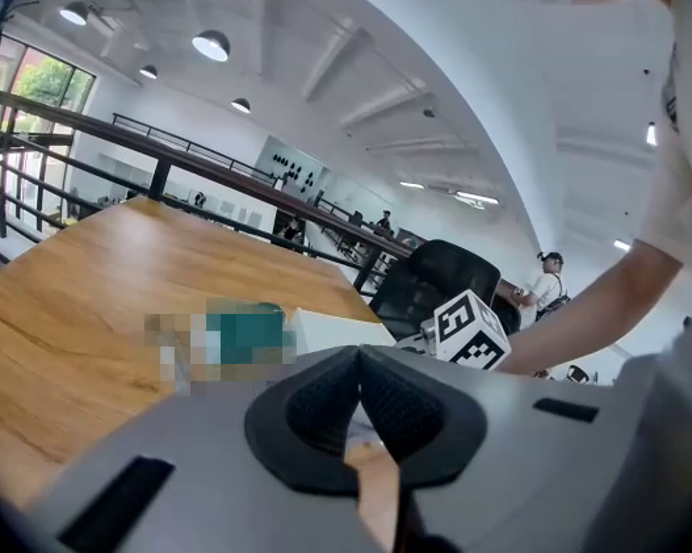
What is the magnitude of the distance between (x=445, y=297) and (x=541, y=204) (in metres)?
3.200

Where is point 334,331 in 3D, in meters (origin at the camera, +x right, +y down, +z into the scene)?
(-0.026, 0.121, 0.429)

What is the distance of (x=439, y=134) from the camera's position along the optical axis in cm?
354.8

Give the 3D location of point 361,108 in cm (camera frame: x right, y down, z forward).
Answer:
(36.1, -444.2, 414.9)

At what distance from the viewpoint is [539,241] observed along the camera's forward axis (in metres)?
2.564

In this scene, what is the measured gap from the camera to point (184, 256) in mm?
486

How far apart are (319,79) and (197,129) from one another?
3938 millimetres

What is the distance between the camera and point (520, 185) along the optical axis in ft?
5.366

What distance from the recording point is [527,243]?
405.9cm

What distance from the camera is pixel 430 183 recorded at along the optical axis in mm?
5620

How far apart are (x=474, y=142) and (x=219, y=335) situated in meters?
2.171

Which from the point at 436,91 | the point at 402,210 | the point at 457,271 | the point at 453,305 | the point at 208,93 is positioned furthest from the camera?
the point at 402,210

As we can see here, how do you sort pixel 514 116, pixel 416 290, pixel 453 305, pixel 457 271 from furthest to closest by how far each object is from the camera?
pixel 514 116
pixel 416 290
pixel 457 271
pixel 453 305

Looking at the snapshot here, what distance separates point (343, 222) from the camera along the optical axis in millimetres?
1142

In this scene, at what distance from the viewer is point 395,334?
740mm

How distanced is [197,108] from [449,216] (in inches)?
340.83

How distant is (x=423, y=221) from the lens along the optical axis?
20.931 ft

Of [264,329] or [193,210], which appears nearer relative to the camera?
[264,329]

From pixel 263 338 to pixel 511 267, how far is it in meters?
6.088

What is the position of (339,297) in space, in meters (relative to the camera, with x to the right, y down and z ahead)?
(-0.026, 0.083, 0.778)

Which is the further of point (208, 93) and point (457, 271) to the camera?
point (208, 93)

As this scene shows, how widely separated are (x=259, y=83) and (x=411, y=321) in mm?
7134

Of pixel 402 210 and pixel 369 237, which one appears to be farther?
pixel 402 210
